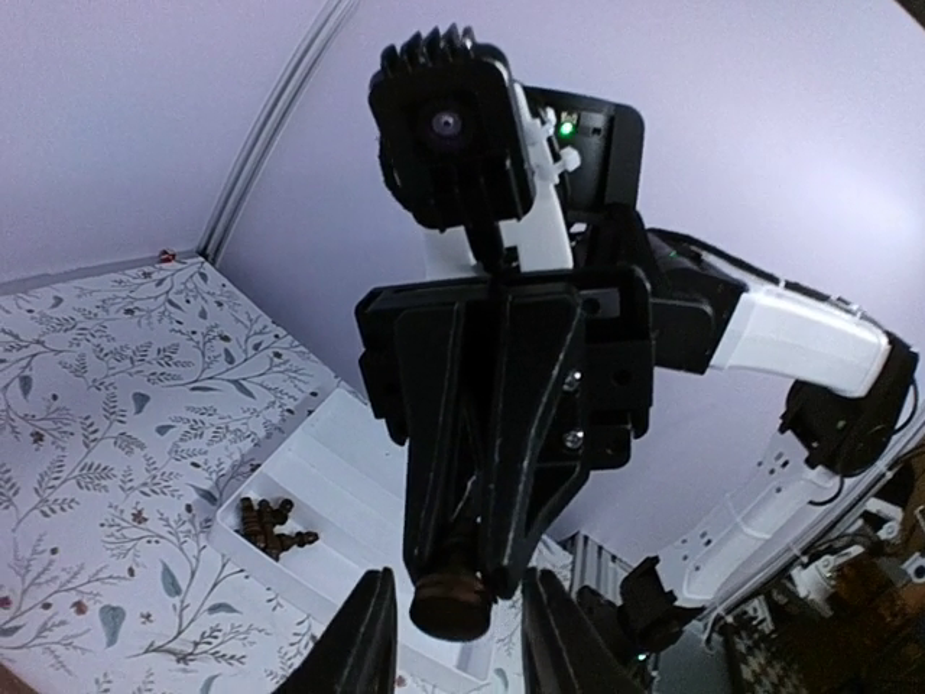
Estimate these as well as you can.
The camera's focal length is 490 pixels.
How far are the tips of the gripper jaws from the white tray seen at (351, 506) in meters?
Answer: 0.418 m.
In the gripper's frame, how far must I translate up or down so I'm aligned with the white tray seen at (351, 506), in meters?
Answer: Down by 0.273 m.
